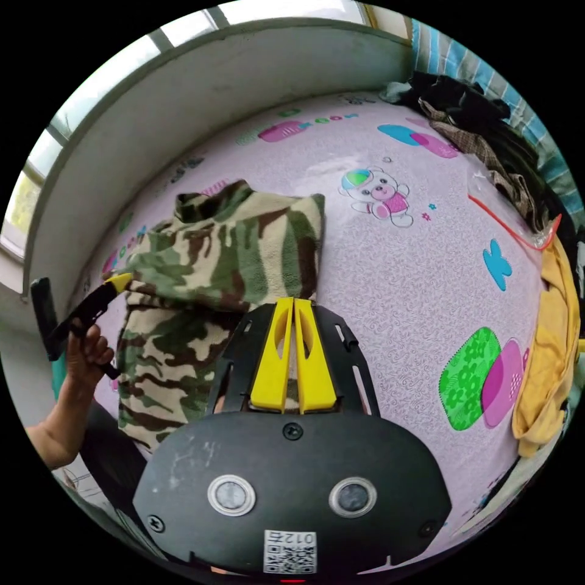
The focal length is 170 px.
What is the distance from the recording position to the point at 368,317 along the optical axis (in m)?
0.23

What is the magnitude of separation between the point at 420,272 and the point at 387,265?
0.187 feet

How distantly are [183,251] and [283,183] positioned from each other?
10.27 inches

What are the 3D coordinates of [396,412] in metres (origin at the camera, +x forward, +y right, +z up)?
(0.184, 0.148, -0.163)

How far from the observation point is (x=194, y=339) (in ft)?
0.87

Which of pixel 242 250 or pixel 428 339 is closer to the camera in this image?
pixel 428 339

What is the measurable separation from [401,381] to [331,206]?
309 mm

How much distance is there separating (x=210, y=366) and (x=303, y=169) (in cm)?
44.4

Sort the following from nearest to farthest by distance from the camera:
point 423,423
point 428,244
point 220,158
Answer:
point 423,423 → point 428,244 → point 220,158

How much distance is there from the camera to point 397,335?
0.21 meters

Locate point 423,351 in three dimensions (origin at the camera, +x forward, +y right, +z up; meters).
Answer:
(0.197, 0.190, -0.077)

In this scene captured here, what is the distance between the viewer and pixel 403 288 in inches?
8.83

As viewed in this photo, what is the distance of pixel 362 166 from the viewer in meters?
0.30

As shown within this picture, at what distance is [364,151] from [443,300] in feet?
1.29

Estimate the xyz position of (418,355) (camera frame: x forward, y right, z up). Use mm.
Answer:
(197, 181, -83)

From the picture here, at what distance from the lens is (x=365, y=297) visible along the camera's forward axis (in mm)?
234

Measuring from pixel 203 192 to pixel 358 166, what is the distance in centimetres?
40.4

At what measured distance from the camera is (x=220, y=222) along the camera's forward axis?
1.013 feet

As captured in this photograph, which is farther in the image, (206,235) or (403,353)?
(206,235)

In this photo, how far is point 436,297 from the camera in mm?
209

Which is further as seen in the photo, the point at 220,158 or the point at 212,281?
the point at 220,158

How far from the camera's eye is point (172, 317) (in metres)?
0.28

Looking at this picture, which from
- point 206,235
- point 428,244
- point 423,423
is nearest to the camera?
point 423,423
